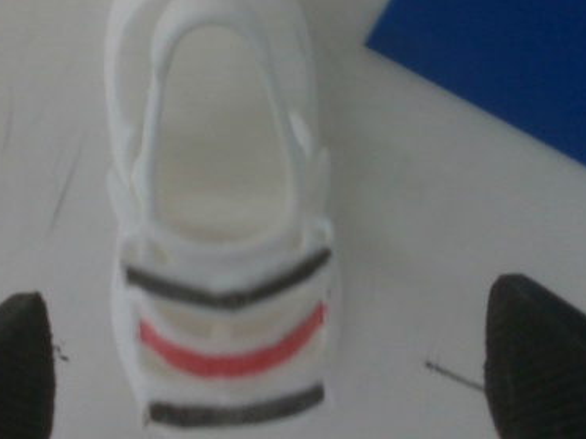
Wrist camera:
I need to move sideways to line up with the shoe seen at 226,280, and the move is 1.2 centimetres to the left.
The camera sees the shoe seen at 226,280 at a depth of 16.2 centimetres.
